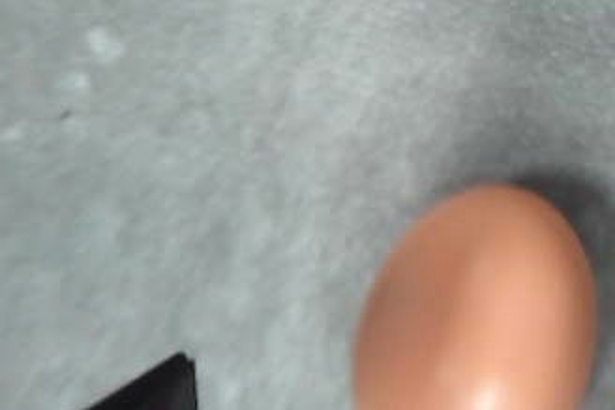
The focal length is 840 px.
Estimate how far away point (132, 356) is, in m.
0.192
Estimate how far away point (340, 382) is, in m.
0.183
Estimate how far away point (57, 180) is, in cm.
20.4
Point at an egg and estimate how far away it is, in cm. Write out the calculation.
Pixel: (477, 345)
Opposite edges: (366, 299), (582, 399)
Span in pixels = √((582 - 366)² + (399 - 299)²) = 238 px
True span ≈ 4.3 cm
Distance = focal length · true span / span in pixels = 840 · 4.3 / 238 = 15.2 cm
